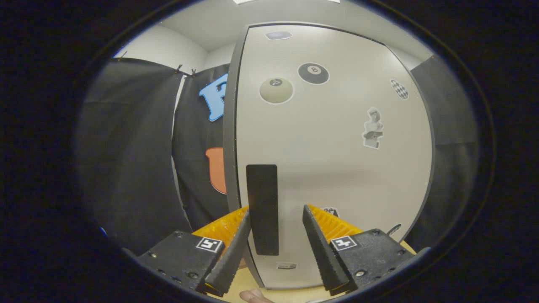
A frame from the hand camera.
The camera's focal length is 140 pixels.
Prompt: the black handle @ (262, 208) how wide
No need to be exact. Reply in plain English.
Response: The real-world width of the black handle @ (262, 208) is close to 3 cm.

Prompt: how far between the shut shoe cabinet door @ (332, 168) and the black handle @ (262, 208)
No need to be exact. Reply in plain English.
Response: The shut shoe cabinet door @ (332, 168) and the black handle @ (262, 208) sit about 9 cm from each other.

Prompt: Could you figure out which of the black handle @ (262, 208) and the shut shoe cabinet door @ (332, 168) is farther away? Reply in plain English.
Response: As for the black handle @ (262, 208) and the shut shoe cabinet door @ (332, 168), the farther away is the shut shoe cabinet door.

